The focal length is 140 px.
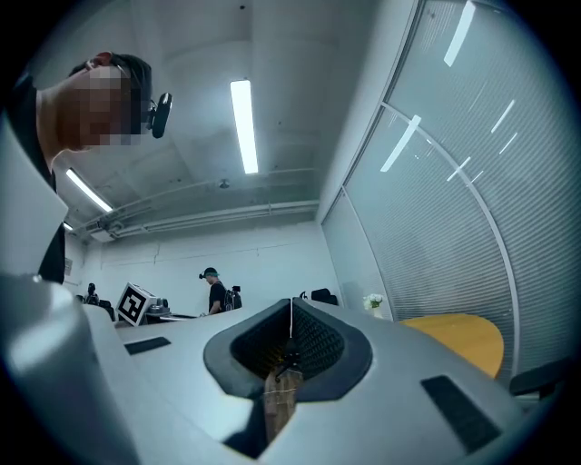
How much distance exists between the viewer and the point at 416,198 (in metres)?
0.80

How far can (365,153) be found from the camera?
124.6cm

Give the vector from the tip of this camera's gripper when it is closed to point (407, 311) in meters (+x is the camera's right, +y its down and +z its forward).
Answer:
(1.069, 0.670, 0.803)

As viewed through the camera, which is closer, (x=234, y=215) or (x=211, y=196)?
(x=234, y=215)

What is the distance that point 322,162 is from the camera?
2241 millimetres

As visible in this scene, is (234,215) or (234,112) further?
(234,215)

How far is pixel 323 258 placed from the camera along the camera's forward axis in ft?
8.87

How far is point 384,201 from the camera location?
113.5 centimetres

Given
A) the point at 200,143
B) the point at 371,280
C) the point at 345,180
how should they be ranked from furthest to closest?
1. the point at 200,143
2. the point at 345,180
3. the point at 371,280

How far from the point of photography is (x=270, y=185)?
2.78 meters

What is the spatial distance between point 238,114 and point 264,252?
2.31 m

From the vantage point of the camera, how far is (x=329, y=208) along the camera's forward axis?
227.6cm

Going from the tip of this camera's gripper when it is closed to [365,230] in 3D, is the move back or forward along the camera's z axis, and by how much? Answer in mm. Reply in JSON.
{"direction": "forward", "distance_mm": 1371}

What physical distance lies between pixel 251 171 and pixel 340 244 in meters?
1.77

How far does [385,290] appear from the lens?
118.6 centimetres

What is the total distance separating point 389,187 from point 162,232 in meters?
4.50

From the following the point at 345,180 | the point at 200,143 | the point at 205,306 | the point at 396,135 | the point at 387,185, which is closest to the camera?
the point at 396,135

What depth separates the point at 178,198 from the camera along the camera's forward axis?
2657 millimetres

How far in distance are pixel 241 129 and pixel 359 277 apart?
234.5 centimetres

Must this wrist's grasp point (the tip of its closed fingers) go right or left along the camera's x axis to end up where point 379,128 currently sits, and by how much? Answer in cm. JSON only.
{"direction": "right", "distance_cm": 84.3}

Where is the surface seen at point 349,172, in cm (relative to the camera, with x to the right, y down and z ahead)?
(75.3, -75.6, 156.7)

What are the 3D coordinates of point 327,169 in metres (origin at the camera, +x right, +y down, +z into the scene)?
(0.619, -1.049, 2.134)

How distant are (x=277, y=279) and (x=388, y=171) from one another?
7.749ft

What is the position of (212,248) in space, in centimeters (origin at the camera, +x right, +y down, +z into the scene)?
(-166.2, 35.7, 268.7)

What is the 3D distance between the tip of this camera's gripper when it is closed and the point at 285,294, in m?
2.53

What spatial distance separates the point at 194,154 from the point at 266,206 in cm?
175.5

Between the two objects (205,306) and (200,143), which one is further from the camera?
(205,306)
